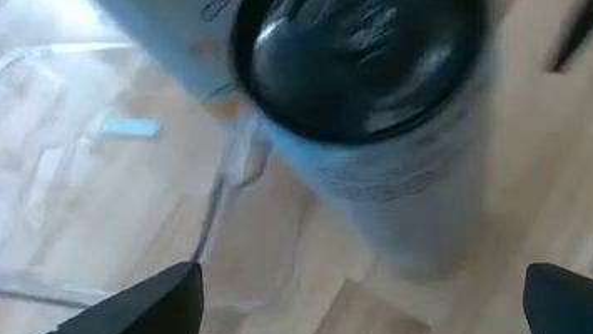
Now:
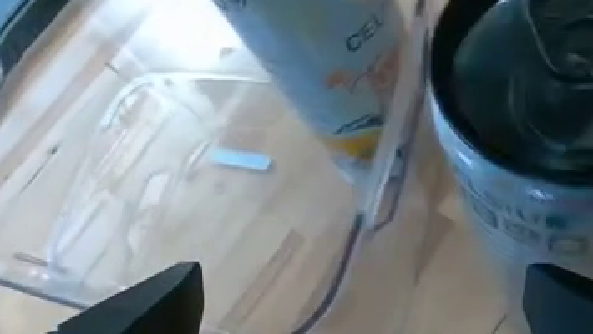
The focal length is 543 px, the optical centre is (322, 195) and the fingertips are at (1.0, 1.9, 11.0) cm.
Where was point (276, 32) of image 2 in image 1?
[133, 5]
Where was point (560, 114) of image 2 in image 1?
[353, 86]
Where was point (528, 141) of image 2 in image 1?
[335, 113]
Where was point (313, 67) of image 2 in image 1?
[175, 38]
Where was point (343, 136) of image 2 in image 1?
[218, 99]
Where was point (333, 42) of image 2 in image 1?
[189, 13]
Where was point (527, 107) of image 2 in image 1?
[324, 89]
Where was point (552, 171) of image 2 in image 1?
[358, 133]
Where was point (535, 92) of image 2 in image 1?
[327, 76]
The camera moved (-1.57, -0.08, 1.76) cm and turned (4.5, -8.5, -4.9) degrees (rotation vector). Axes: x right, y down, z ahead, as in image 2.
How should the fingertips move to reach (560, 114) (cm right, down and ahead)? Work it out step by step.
Match in image 1: (353, 86)
Lens distortion: small
With the camera's turn undone = (353, 86) rotated by (-4.5, 8.5, 4.9) degrees = (442, 135)
Disparity in x = 442 - 560 = -118 px
Pixels from centre = 442 - 322 = 120 px
Depth = (focal length * move right - pixels from centre * move ahead) / disparity = (543 * (-1.57) - 120 * 1.76) / (-118) = (-852.51 - 211.2) / (-118) = -1063.71 / (-118) = 9.0 cm
Right of the camera = (x - centre x) * depth / focal length = (560 - 322) * 9.0 / 543 = 3.9 cm
Down from the camera = (y - centre y) * depth / focal length = (114 - 195) * 9.0 / 543 = -1.3 cm
Offset = (right, down, depth) - fingertips = (3.9, -1.3, 9.0) - (1.0, 1.9, 11.0) = (2.9, -3.2, -2.0) cm
Between the fingers? no
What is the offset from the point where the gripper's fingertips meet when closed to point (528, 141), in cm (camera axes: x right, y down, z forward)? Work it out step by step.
Match in image 1: (335, 113)
Lens distortion: small
With the camera's turn undone = (335, 113) rotated by (-4.5, 8.5, 4.9) degrees = (421, 160)
Disparity in x = 421 - 528 = -107 px
Pixels from centre = 421 - 322 = 99 px
Depth = (focal length * move right - pixels from centre * move ahead) / disparity = (543 * (-1.57) - 99 * 1.76) / (-107) = (-852.51 - 174.24) / (-107) = -1026.75 / (-107) = 9.6 cm
Right of the camera = (x - centre x) * depth / focal length = (528 - 322) * 9.6 / 543 = 3.6 cm
Down from the camera = (y - centre y) * depth / focal length = (141 - 195) * 9.6 / 543 = -1.0 cm
Offset = (right, down, depth) - fingertips = (3.6, -1.0, 9.6) - (1.0, 1.9, 11.0) = (2.6, -2.9, -1.4) cm
Between the fingers? no
